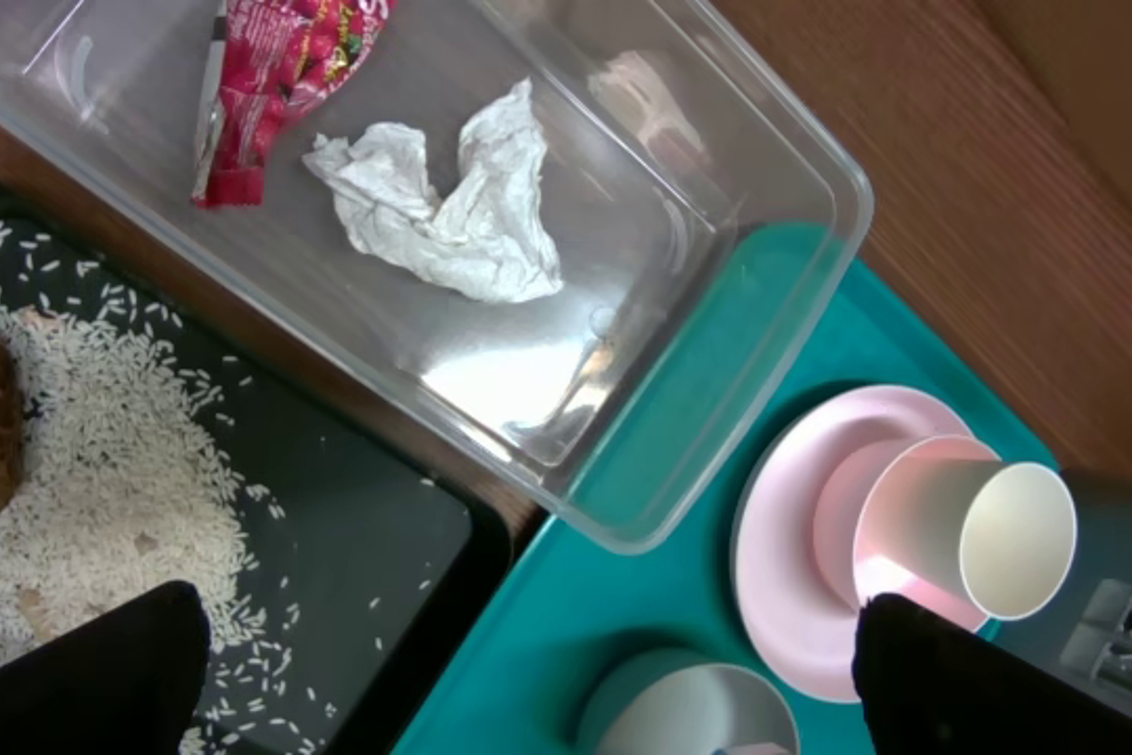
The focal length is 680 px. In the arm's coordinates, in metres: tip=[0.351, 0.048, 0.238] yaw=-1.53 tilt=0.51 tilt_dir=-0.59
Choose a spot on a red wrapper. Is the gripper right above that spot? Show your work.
Red wrapper: pixel (292, 45)
Going straight down, the gripper lands at: (374, 423)
Gap right in the picture ≈ -0.035 m
Gap up in the picture ≈ 0.161 m
Picture right, in the arm's axes = (cos(yaw), sin(yaw)) = (cos(-1.53), sin(-1.53)) = (0.041, -0.999)
Picture up, in the arm's axes = (-sin(yaw), cos(yaw)) = (0.999, 0.041)
Move = gap right × picture right + gap up × picture up = -0.035 × (0.041, -0.999) + 0.161 × (0.999, 0.041) = (0.159, 0.042) m
Target = tip + move = (0.351, 0.048) + (0.159, 0.042) = (0.510, 0.090) m
Length of the move = √(0.159² + 0.042²) = 0.164 m
Lined up (within 0.02 m)? 0.164 ≥ 0.02, so no
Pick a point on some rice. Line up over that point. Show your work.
Rice: pixel (128, 481)
Going straight down, the gripper lands at: (374, 423)
Gap right in the picture ≈ -0.105 m
Gap up in the picture ≈ -0.022 m
Picture right, in the arm's axes = (cos(yaw), sin(yaw)) = (cos(-1.53), sin(-1.53)) = (0.041, -0.999)
Picture up, in the arm's axes = (-sin(yaw), cos(yaw)) = (0.999, 0.041)
Move = gap right × picture right + gap up × picture up = -0.105 × (0.041, -0.999) + (-0.022) × (0.999, 0.041) = (-0.026, 0.104) m
Target = tip + move = (0.351, 0.048) + (-0.026, 0.104) = (0.325, 0.152) m
Length of the move = √((-0.026)² + 0.104²) = 0.107 m
Lined up to begin with (within 0.02 m)? 0.107 ≥ 0.02, so no
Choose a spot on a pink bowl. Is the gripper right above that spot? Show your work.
Pink bowl: pixel (860, 575)
Going straight down, the gripper lands at: (374, 423)
Gap right in the picture ≈ 0.246 m
Gap up in the picture ≈ -0.083 m
Picture right, in the arm's axes = (cos(yaw), sin(yaw)) = (cos(-1.53), sin(-1.53)) = (0.041, -0.999)
Picture up, in the arm's axes = (-sin(yaw), cos(yaw)) = (0.999, 0.041)
Move = gap right × picture right + gap up × picture up = 0.246 × (0.041, -0.999) + (-0.083) × (0.999, 0.041) = (-0.073, -0.249) m
Target = tip + move = (0.351, 0.048) + (-0.073, -0.249) = (0.278, -0.201) m
Length of the move = √((-0.073)² + (-0.249)²) = 0.259 m
Lined up (within 0.02 m)? 0.259 ≥ 0.02, so no
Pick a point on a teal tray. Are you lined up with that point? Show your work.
Teal tray: pixel (590, 607)
Going straight down, the gripper lands at: (374, 423)
Gap right in the picture ≈ 0.111 m
Gap up in the picture ≈ -0.102 m
Picture right, in the arm's axes = (cos(yaw), sin(yaw)) = (cos(-1.53), sin(-1.53)) = (0.041, -0.999)
Picture up, in the arm's axes = (-sin(yaw), cos(yaw)) = (0.999, 0.041)
Move = gap right × picture right + gap up × picture up = 0.111 × (0.041, -0.999) + (-0.102) × (0.999, 0.041) = (-0.097, -0.115) m
Target = tip + move = (0.351, 0.048) + (-0.097, -0.115) = (0.254, -0.067) m
Length of the move = √((-0.097)² + (-0.115)²) = 0.150 m
Lined up (within 0.02 m)? 0.150 ≥ 0.02, so no
